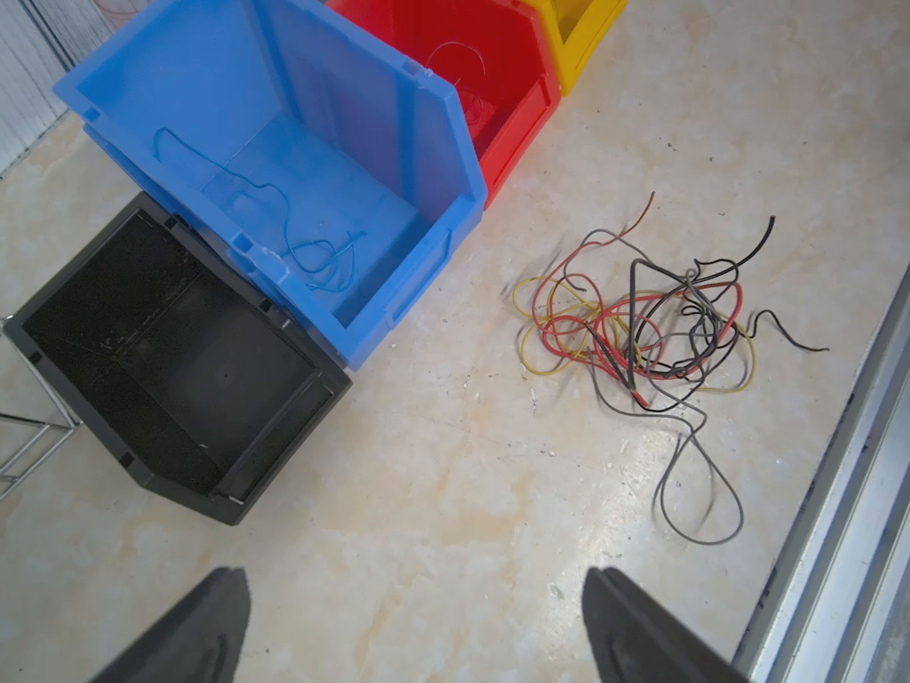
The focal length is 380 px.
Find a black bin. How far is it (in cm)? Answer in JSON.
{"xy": [195, 378], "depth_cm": 29.8}
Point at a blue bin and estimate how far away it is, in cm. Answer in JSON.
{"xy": [278, 126], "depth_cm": 35.2}
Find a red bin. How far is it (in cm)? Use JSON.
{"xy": [479, 41], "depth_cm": 30.7}
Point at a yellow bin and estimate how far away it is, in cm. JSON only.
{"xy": [570, 46], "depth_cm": 31.3}
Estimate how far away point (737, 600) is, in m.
0.254
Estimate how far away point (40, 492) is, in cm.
28.6
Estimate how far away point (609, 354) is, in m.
0.289
